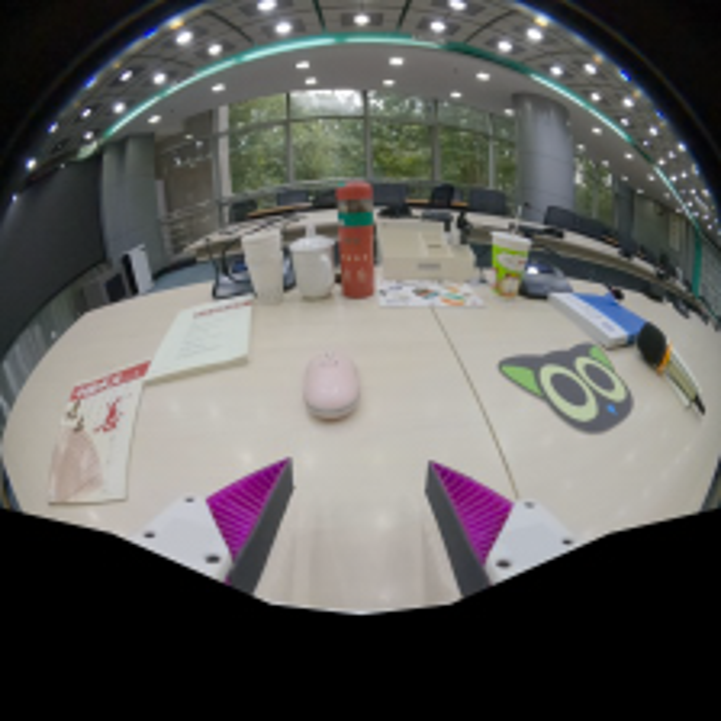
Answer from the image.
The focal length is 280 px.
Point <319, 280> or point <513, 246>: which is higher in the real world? point <513, 246>
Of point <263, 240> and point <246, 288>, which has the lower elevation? point <246, 288>
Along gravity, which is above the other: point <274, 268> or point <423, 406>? point <274, 268>
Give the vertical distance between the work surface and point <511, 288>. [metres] 0.028
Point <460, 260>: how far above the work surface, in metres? 0.049
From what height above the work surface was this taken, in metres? 0.214
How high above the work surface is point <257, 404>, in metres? 0.000
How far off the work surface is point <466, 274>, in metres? 0.016
